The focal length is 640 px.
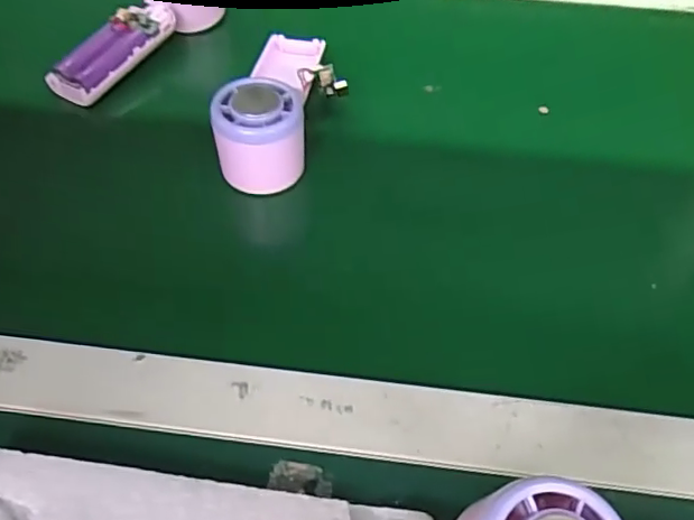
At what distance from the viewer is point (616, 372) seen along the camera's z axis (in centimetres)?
76.8

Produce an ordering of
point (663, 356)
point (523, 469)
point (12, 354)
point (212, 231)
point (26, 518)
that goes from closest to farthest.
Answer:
point (26, 518) < point (523, 469) < point (12, 354) < point (212, 231) < point (663, 356)

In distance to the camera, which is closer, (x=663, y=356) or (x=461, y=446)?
(x=461, y=446)

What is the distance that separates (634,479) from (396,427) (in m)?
0.116

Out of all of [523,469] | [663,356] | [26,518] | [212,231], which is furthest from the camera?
[663,356]

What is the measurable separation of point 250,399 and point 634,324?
584mm

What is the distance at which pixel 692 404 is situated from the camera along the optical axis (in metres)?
0.747

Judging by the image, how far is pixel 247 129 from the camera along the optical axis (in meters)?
0.390

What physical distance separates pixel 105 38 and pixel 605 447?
0.445 m

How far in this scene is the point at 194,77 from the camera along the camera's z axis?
0.545m

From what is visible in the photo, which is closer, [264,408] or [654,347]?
[264,408]

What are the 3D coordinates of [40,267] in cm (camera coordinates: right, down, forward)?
(-22.0, 0.5, 46.1)

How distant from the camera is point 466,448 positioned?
0.311 meters

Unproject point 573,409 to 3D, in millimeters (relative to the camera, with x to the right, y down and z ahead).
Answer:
(114, 76, 324)

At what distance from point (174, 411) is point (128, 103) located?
283 millimetres

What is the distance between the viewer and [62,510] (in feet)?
0.917

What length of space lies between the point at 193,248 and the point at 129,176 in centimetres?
7.7

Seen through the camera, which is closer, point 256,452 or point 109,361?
point 256,452

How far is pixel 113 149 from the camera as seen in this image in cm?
49.7

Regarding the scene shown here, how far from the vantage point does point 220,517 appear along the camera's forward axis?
0.921 feet

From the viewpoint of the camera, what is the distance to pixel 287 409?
12.78 inches

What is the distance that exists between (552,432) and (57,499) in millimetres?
232

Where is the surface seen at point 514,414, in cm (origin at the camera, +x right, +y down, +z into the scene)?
(8.4, 7.8, 32.3)
